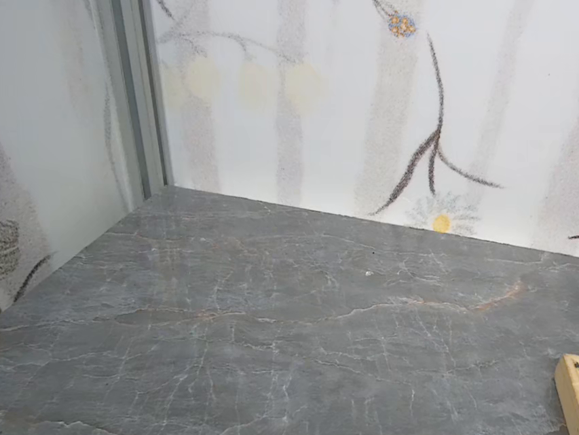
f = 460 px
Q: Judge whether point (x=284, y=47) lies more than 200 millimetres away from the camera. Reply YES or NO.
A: YES.
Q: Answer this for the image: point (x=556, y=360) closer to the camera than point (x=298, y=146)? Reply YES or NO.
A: YES.
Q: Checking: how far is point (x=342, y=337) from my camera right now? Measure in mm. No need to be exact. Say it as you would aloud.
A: Three hundred eleven millimetres.
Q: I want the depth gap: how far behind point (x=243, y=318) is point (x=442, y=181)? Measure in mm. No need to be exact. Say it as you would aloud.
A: One hundred thirty-one millimetres.
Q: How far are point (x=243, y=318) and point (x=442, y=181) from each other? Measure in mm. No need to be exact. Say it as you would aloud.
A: Two hundred fifty-five millimetres.
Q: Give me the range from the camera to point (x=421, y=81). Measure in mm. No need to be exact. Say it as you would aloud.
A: Four hundred thirty-six millimetres.
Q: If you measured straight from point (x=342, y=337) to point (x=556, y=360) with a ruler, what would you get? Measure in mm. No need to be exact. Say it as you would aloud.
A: One hundred fifty-five millimetres.
